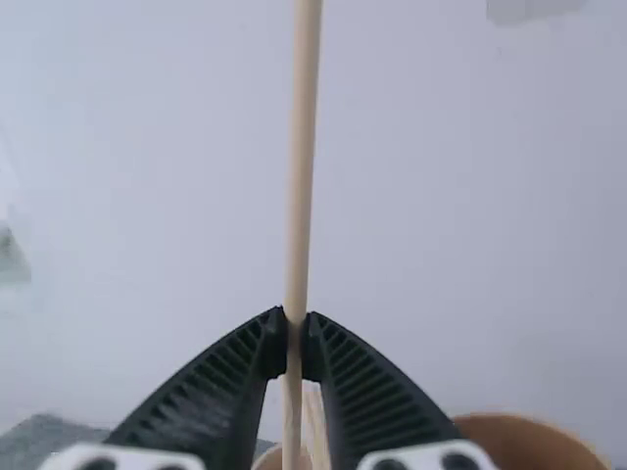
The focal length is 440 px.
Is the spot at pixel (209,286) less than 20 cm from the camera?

nope

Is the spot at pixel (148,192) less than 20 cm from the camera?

nope

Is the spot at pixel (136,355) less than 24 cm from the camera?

nope

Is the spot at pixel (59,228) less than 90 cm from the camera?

yep

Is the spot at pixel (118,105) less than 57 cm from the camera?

yep

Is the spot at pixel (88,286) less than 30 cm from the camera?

nope

